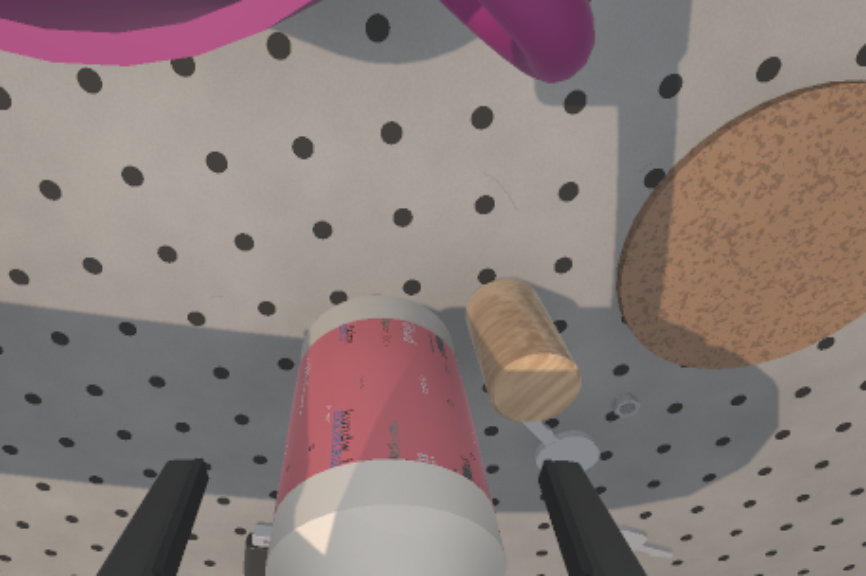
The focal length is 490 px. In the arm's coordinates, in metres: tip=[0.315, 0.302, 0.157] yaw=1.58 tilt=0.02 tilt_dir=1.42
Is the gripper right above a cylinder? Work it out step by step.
Cylinder: pixel (520, 353)
Going straight down, the gripper lands at: (371, 333)
Gap right in the picture ≈ 0.042 m
Gap up in the picture ≈ 0.013 m (as if seen from straight overhead; perspective puts the point's pixel below the landing spot)
Picture right, in the arm's axes = (cos(yaw), sin(yaw)) = (cos(1.58), sin(1.58)) = (-0.009, 1.000)
Picture up, in the arm's axes = (-sin(yaw), cos(yaw)) = (-1.000, -0.009)
Move = gap right × picture right + gap up × picture up = 0.042 × (-0.009, 1.000) + 0.013 × (-1.000, -0.009) = (-0.013, 0.042) m
Goal = tip + move = (0.315, 0.302) + (-0.013, 0.042) = (0.302, 0.344) m
Distance to move = √((-0.013)² + 0.042²) = 0.044 m
Lined up (within 0.02 m)? 0.044 ≥ 0.02, so no
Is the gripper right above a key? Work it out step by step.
Key: pixel (563, 446)
Going straight down, the gripper lands at: (371, 333)
Gap right in the picture ≈ 0.087 m
Gap up in the picture ≈ -0.072 m
Picture right, in the arm's axes = (cos(yaw), sin(yaw)) = (cos(1.58), sin(1.58)) = (-0.009, 1.000)
Picture up, in the arm's axes = (-sin(yaw), cos(yaw)) = (-1.000, -0.009)
Move = gap right × picture right + gap up × picture up = 0.087 × (-0.009, 1.000) + (-0.072) × (-1.000, -0.009) = (0.071, 0.088) m
Goal = tip + move = (0.315, 0.302) + (0.071, 0.088) = (0.386, 0.390) m
Distance to move = √(0.071² + 0.088²) = 0.113 m
Lined up (within 0.02 m)? 0.113 ≥ 0.02, so no
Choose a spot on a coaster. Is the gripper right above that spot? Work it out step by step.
Coaster: pixel (787, 224)
Going straight down, the gripper lands at: (371, 333)
Gap right in the picture ≈ 0.137 m
Gap up in the picture ≈ 0.036 m
Picture right, in the arm's axes = (cos(yaw), sin(yaw)) = (cos(1.58), sin(1.58)) = (-0.009, 1.000)
Picture up, in the arm's axes = (-sin(yaw), cos(yaw)) = (-1.000, -0.009)
Move = gap right × picture right + gap up × picture up = 0.137 × (-0.009, 1.000) + 0.036 × (-1.000, -0.009) = (-0.037, 0.137) m
Goal = tip + move = (0.315, 0.302) + (-0.037, 0.137) = (0.278, 0.439) m
Distance to move = √((-0.037)² + 0.137²) = 0.142 m
Lined up (within 0.02 m)? 0.142 ≥ 0.02, so no
